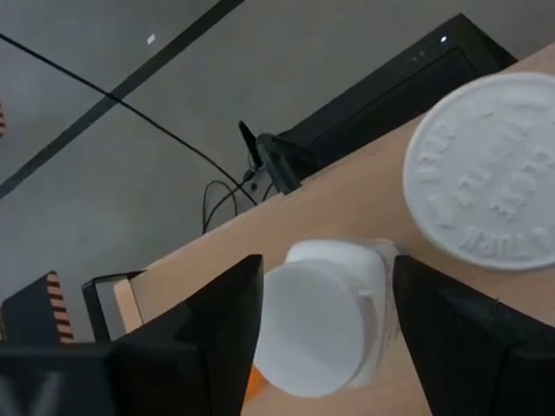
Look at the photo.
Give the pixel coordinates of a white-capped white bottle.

x=316, y=329

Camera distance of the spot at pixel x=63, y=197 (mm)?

I'd say 1869 millimetres.

